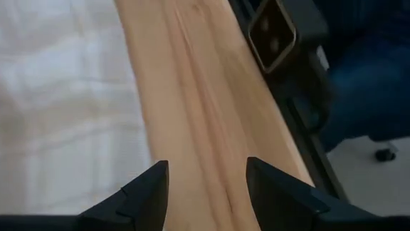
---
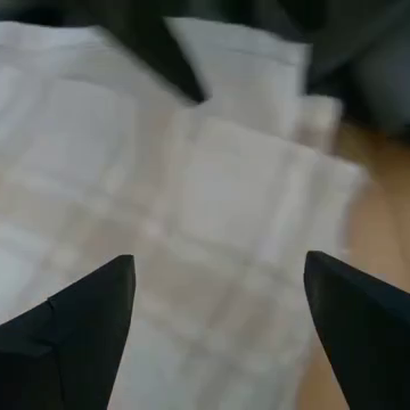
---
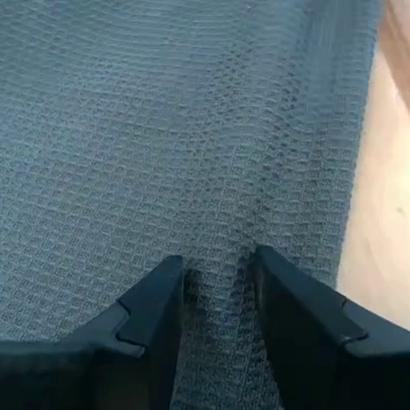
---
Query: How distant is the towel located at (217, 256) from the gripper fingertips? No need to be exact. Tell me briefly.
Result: 5 mm away.
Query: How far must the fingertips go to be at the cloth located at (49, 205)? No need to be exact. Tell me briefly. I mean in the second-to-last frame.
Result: Roughly 130 mm.
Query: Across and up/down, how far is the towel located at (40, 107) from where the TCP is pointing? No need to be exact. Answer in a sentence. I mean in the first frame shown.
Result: You'd go 119 mm to the left and 13 mm up.
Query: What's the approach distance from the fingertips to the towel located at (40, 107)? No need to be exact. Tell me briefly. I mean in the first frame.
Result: 70 mm forward.
